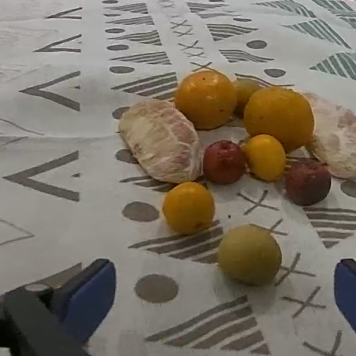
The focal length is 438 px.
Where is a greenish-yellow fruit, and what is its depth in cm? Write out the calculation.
Pixel: (250, 255)
Edge pixels: (218, 244), (280, 266)
Apparent span = √((280 − 218)² + (266 − 244)²) = 66 px
Physical span ≈ 2.9 cm
Distance from the camera = focal length × physical span / apparent span = 438 × 2.9 / 66 = 19.2 cm
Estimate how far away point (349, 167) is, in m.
0.256
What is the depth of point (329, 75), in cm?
36.9
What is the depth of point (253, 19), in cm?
42.5
